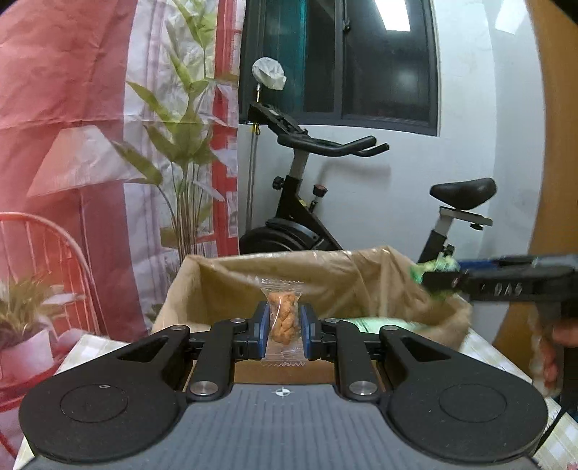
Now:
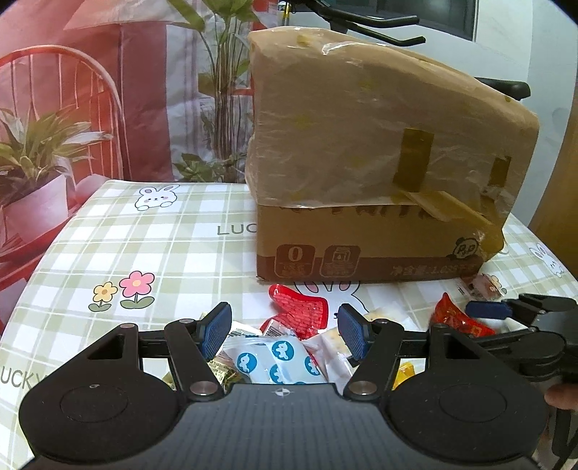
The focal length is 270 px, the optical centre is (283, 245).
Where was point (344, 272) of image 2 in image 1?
hidden
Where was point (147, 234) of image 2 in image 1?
hidden
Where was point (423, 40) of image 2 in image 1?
[387, 147]
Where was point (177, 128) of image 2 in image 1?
[144, 283]
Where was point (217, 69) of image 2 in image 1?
[178, 221]
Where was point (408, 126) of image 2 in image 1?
hidden
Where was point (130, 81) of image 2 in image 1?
[95, 244]
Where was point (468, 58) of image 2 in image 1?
[433, 156]
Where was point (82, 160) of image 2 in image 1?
[61, 318]
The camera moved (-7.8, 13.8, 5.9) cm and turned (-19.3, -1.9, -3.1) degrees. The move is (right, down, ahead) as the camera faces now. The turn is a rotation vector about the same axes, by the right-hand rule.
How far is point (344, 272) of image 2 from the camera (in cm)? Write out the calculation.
In image 1: hidden, so can't triangulate
Depth by eye ≈ 26.7 cm
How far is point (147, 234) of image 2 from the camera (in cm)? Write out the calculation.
In image 1: hidden, so can't triangulate
Depth by eye ≈ 32.1 cm
